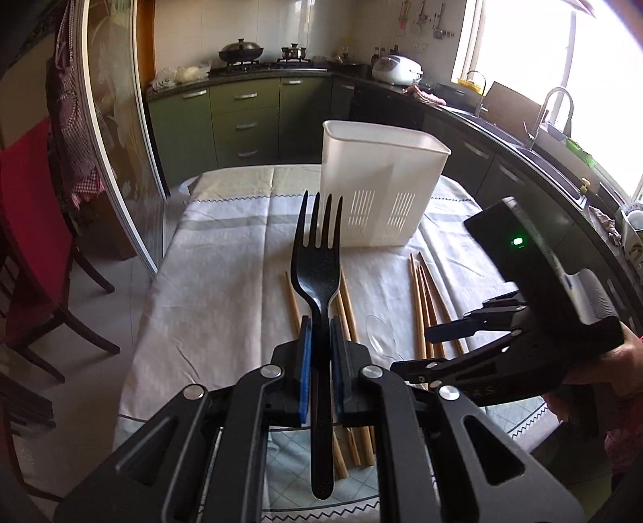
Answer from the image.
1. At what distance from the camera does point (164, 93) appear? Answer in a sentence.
The camera is separated from point (164, 93) by 99.3 centimeters.
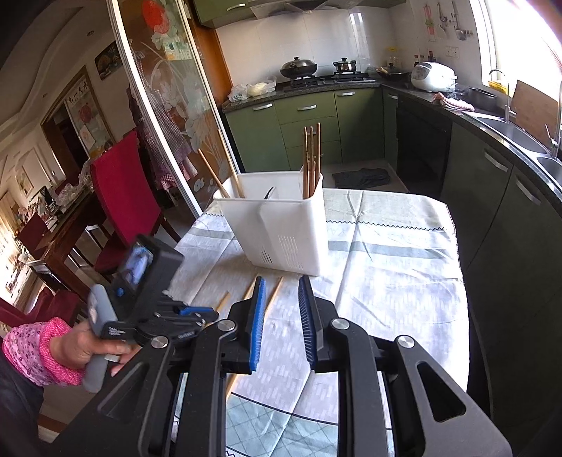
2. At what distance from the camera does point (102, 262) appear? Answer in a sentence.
The camera is separated from point (102, 262) by 101.4 centimeters.
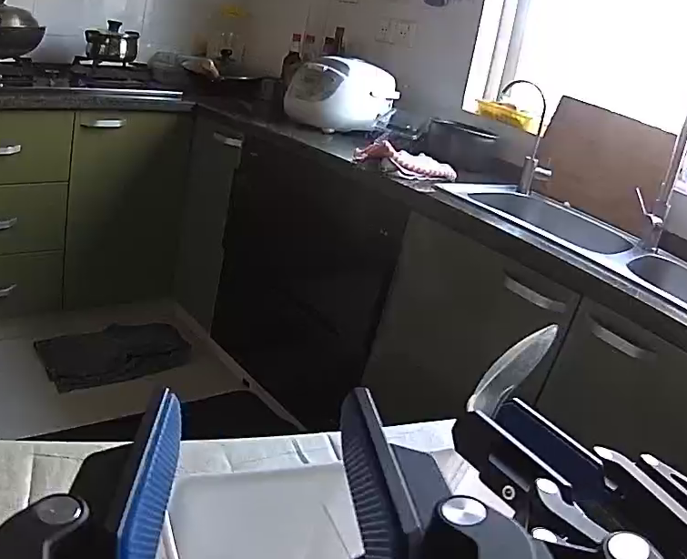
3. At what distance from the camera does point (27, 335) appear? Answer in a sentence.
The camera is separated from point (27, 335) by 159.9 centimeters.
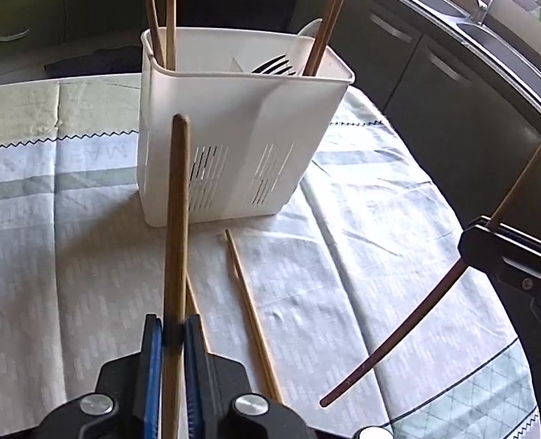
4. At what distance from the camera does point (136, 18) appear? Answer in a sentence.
The camera is separated from point (136, 18) by 172.0 centimeters.
